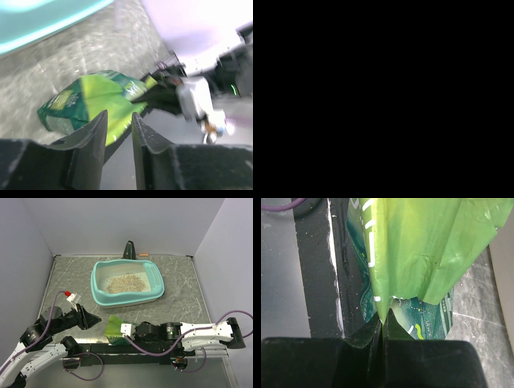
**The bag at (94, 96) sits on which side of the fingers, left or right?
(A) left
(B) right**
A

**Forward distance along the approach axis, fingertips to the bag at (94, 96)?
(A) 12.7 cm
(B) 8.2 cm**
B

